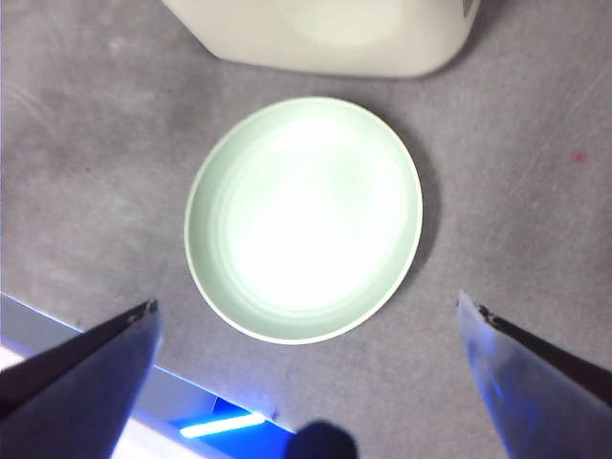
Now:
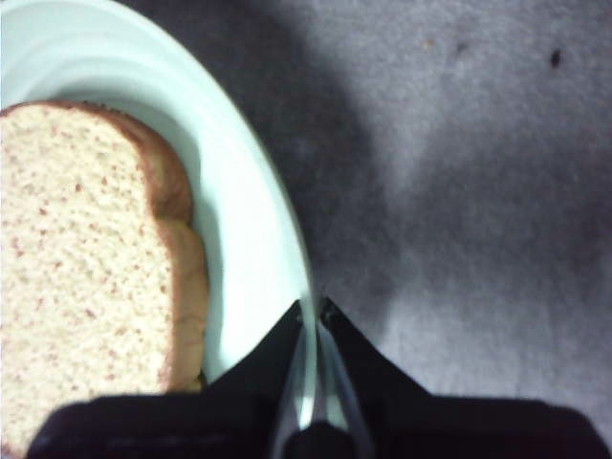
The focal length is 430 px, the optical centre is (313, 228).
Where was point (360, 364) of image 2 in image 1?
on the gripper
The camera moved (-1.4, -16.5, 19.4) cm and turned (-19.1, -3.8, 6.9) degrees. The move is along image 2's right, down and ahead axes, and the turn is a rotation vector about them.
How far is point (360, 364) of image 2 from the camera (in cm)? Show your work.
In image 1: it moves with the camera, so can't triangulate
Depth by eye ≈ 9.1 cm
